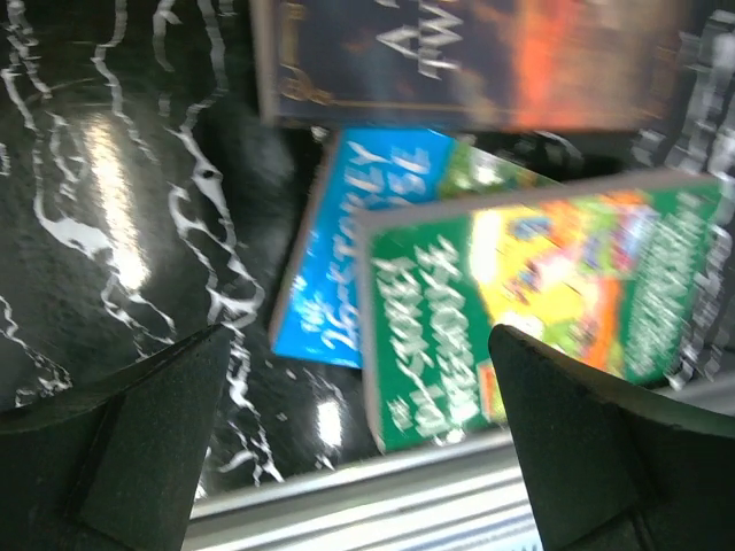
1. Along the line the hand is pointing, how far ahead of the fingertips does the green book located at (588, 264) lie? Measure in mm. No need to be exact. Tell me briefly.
Still 76 millimetres.
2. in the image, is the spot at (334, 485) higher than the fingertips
No.
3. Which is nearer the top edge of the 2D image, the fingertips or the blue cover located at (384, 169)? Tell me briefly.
The blue cover located at (384, 169) is closer to the top edge than the fingertips.
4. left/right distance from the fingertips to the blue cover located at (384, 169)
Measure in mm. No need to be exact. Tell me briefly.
About 8 millimetres right.
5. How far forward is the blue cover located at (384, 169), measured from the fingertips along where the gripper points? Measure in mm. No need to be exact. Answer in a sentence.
I'd say 92 millimetres.
